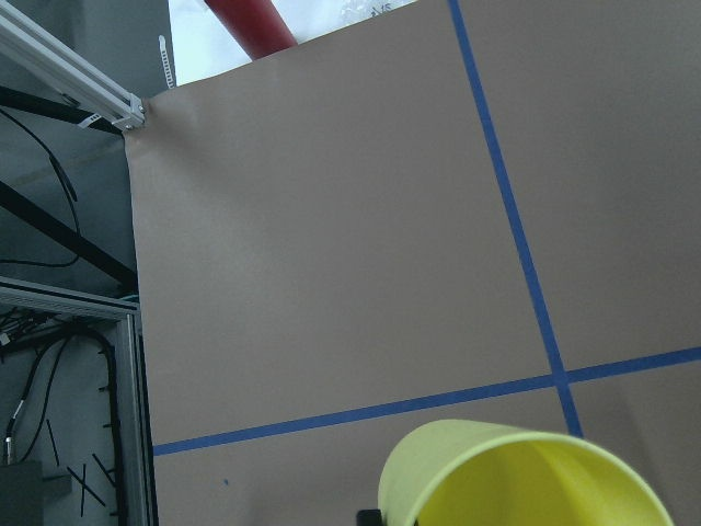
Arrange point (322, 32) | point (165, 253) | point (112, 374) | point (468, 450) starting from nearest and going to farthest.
point (468, 450) < point (165, 253) < point (322, 32) < point (112, 374)

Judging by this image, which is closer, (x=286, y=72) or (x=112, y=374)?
(x=286, y=72)

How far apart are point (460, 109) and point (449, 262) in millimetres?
153

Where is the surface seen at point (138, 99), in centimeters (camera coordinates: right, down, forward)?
(-24.7, -19.4, 59.3)

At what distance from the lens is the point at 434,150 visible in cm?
49.6

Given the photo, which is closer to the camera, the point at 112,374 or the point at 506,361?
the point at 506,361

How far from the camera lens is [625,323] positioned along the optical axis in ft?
1.37

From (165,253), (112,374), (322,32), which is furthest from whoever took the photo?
(112,374)

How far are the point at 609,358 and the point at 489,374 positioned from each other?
0.10 metres

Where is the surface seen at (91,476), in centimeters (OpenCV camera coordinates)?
(-68.6, 55.6, 134.3)

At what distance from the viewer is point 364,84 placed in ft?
1.75

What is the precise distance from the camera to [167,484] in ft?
1.65

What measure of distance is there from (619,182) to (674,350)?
0.15m

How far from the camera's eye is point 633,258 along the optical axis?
426 millimetres

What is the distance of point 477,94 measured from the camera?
49.5 cm

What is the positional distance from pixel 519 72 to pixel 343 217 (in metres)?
0.22

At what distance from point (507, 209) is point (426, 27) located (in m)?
0.21

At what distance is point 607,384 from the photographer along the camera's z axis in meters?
0.41

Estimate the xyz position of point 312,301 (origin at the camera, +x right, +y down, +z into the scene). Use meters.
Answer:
(-0.038, 0.035, 0.499)

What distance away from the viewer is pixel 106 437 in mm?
1352

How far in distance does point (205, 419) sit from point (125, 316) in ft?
3.33

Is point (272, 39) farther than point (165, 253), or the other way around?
point (272, 39)

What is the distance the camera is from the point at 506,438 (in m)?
0.17
